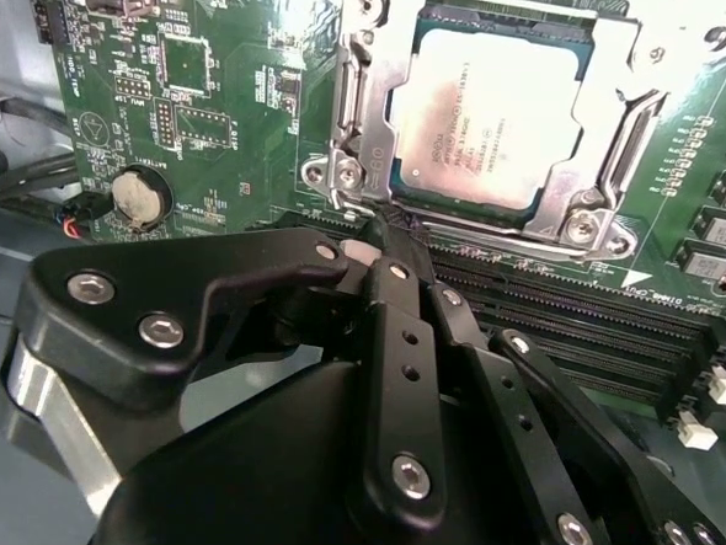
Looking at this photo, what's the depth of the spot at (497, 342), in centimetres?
11.7cm
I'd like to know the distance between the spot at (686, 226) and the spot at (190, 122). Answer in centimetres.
15.3cm
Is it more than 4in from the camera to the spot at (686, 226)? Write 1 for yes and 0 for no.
1
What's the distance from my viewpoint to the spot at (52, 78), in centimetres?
18.3cm
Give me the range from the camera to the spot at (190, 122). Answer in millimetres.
160mm
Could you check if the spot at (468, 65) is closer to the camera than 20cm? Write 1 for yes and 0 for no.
1
